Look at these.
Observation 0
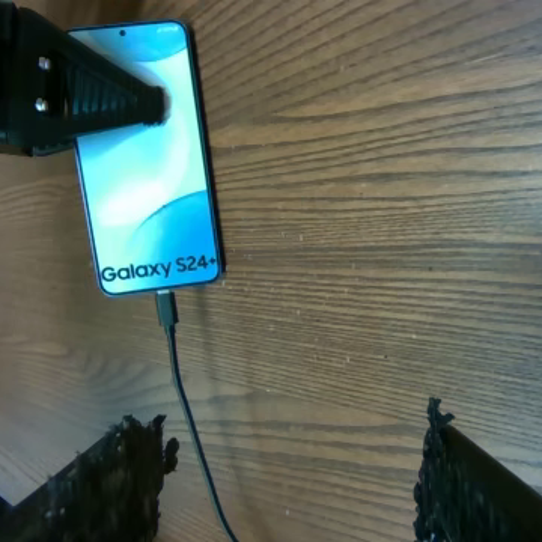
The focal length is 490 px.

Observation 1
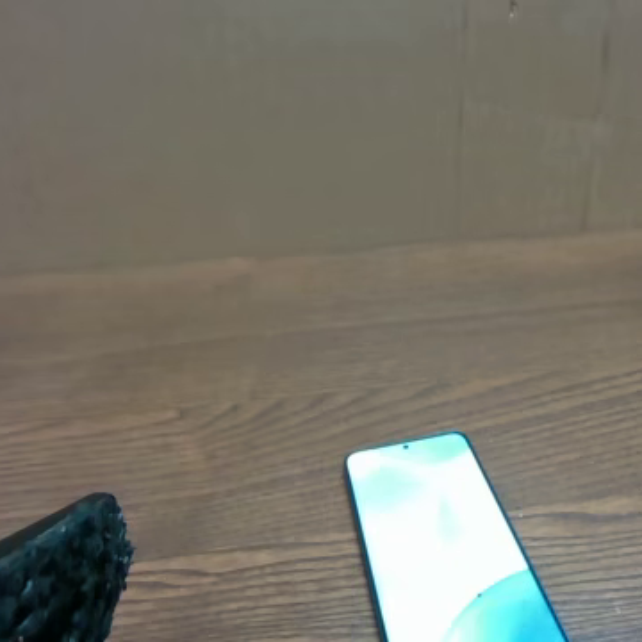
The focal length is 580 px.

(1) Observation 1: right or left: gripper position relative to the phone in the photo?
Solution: left
